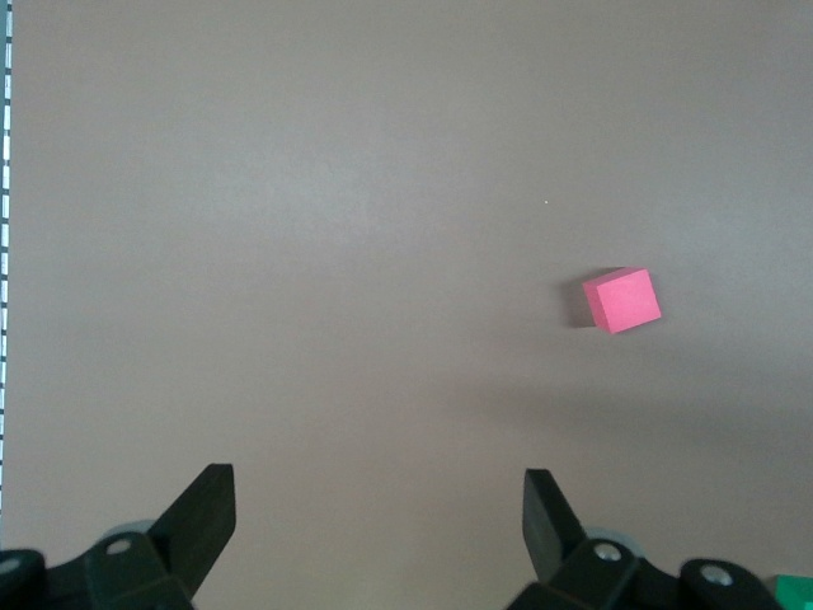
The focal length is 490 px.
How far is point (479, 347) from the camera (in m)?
0.64
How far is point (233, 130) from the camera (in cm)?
63.6
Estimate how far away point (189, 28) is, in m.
0.63
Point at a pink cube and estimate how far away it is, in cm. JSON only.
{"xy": [623, 299], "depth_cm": 55.9}
